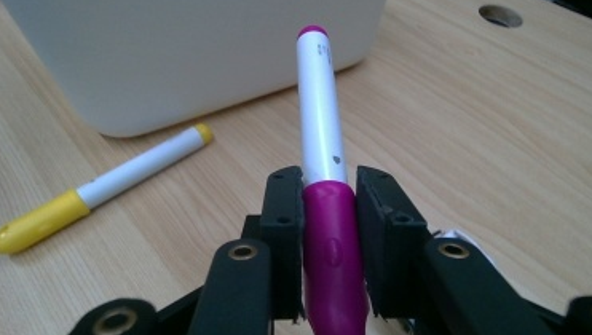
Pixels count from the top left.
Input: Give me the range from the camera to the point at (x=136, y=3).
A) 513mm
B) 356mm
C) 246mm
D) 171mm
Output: D
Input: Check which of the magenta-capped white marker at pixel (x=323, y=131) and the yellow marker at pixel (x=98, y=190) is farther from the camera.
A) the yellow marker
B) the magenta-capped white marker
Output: A
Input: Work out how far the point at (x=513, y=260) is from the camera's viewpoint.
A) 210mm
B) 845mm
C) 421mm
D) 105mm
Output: A
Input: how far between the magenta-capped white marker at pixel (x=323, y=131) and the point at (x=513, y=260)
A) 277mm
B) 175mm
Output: B
